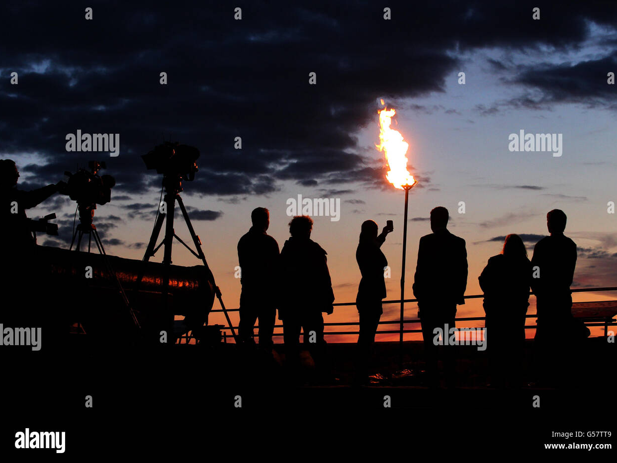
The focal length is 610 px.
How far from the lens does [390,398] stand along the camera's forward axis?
20.7 ft

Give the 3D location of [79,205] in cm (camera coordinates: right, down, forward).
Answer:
(-346, -39, 918)

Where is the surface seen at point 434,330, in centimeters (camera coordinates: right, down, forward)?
(145, 114, 696)

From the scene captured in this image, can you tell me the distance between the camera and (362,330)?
302 inches

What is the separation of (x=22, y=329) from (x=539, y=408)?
5800 mm

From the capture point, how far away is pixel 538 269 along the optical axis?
7.34m

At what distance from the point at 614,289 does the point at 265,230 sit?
6.77m

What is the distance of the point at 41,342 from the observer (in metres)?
7.26

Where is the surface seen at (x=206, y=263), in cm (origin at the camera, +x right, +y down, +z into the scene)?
(-142, 44, 839)

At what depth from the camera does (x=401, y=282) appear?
9.39 meters

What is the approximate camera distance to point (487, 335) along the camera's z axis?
7.23 m

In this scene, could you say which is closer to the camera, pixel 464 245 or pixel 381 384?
pixel 464 245

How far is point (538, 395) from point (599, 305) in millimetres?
4467

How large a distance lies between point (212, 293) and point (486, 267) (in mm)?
11861
